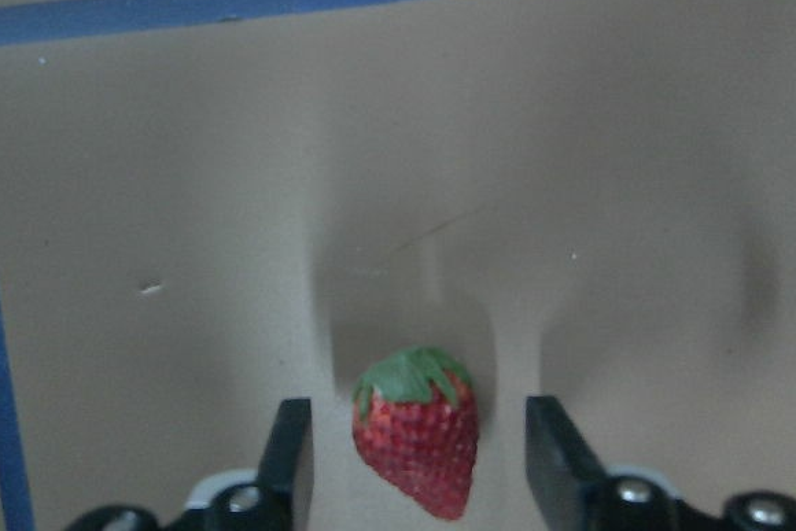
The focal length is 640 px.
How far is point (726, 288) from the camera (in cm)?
15.7
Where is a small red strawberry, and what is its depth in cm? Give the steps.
Position in the image: (416, 449)
Edges: (410, 495), (421, 348)
Size in the image = sqrt((421 - 410)^2 + (495 - 348)^2) = 147 px
True size ≈ 3.4 cm
Depth = focal length * true size / size in the image = 640 * 3.4 / 147 = 14.8 cm
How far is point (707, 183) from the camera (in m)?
0.154
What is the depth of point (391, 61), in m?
0.159
